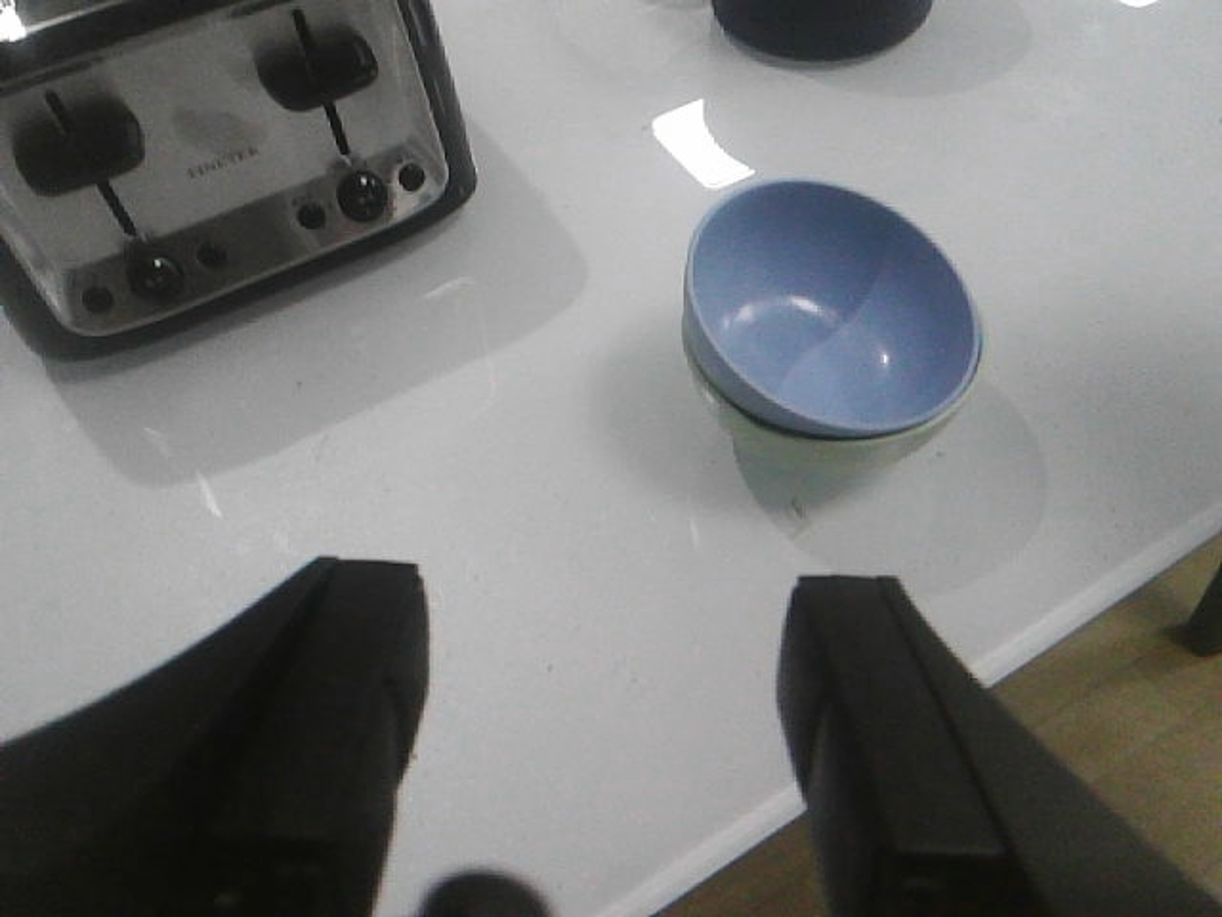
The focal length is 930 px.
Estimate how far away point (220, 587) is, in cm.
42.4
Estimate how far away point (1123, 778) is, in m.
1.06
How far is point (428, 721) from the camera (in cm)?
37.8
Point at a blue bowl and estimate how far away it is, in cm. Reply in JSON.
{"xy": [829, 319], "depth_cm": 47.9}
